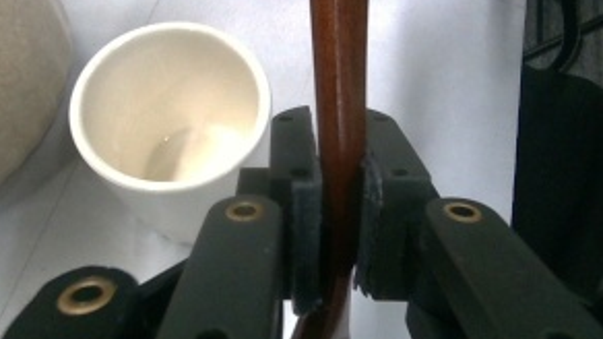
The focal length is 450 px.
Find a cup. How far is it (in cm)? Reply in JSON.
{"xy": [170, 94], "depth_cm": 18.2}
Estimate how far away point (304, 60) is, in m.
0.236
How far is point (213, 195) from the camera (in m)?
0.143
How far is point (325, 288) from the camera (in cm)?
9.3
